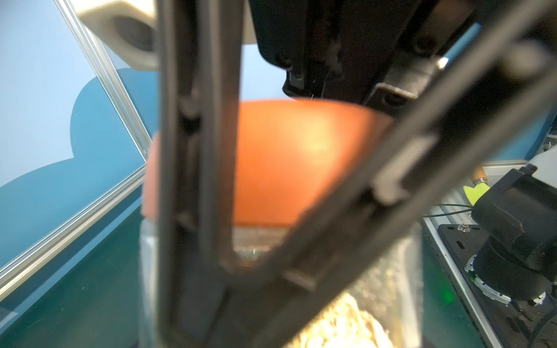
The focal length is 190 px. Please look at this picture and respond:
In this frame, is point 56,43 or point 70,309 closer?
point 70,309

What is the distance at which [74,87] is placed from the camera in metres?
0.422

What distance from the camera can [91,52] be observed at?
17.40 inches

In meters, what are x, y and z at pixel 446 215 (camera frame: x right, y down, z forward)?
(0.321, 0.047, 0.365)

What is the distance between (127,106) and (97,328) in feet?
1.532

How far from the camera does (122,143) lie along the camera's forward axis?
522 mm

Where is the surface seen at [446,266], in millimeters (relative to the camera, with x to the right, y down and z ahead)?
(267, 113, 302)

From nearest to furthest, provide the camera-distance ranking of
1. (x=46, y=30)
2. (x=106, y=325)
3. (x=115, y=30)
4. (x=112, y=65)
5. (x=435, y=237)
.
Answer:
(x=115, y=30) → (x=106, y=325) → (x=435, y=237) → (x=46, y=30) → (x=112, y=65)

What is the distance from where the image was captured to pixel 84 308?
1.058 ft

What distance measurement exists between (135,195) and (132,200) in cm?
1.5

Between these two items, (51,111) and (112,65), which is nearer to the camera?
(51,111)

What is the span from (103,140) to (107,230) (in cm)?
20.6

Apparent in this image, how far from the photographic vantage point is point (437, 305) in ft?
0.877

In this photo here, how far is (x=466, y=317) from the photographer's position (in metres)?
0.252

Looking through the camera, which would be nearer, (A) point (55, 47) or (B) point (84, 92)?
(A) point (55, 47)

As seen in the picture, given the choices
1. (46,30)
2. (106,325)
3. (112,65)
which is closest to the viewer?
(106,325)

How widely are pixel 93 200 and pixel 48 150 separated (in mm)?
125

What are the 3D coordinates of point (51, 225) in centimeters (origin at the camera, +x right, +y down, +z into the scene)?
(-44.9, 6.8, 39.1)

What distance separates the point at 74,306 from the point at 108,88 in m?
0.447

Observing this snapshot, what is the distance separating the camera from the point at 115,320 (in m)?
0.300

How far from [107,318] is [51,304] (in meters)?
0.132

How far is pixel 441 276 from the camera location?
0.973ft

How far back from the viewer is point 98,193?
0.472m
